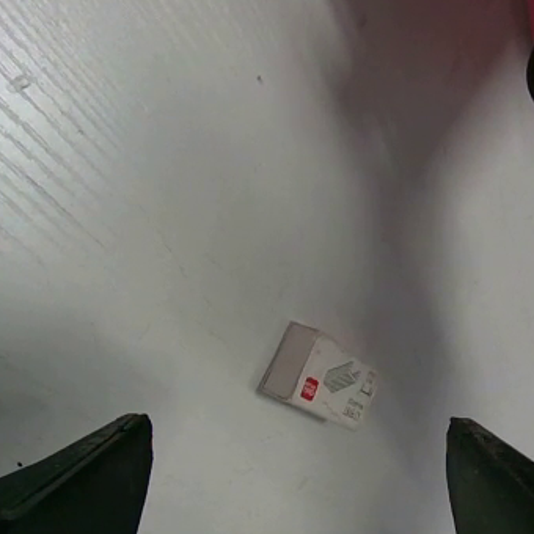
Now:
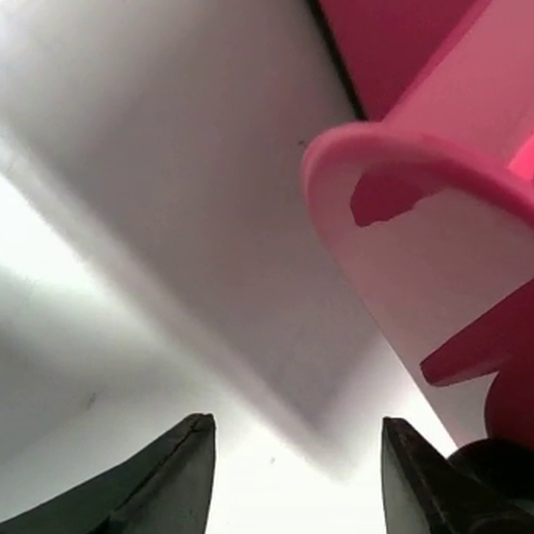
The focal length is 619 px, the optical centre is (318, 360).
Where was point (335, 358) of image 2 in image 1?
[488, 74]
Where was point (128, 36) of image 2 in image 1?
out of view
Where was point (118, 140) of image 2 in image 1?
out of view
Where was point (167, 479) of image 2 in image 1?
on the gripper
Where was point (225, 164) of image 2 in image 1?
out of view
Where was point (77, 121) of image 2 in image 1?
out of view
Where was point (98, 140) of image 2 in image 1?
out of view
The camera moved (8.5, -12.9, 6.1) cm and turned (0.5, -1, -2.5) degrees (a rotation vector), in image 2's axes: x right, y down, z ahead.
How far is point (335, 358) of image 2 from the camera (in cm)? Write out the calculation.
Same point in image 1: (488, 74)
Lens distortion: small
Without the rotation = (488, 74) rotated by (-0.5, 1, 2.5) degrees = (511, 87)
Disparity in y = 87 − 358 = -271 px
Pixels from centre = 87 − 360 = -273 px
Depth = (focal length × move down − pixels from centre × move ahead) ÷ disparity = (619 × (-12.9) − (-273) × 6.1) ÷ (-271) = (-7985.1 − (-1665.3)) ÷ (-271) = -6319.8 ÷ (-271) = 23.3 cm
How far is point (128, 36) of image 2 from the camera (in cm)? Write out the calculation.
Same point in image 1: out of view, so can't triangulate
Depth ≈ 13.4 cm
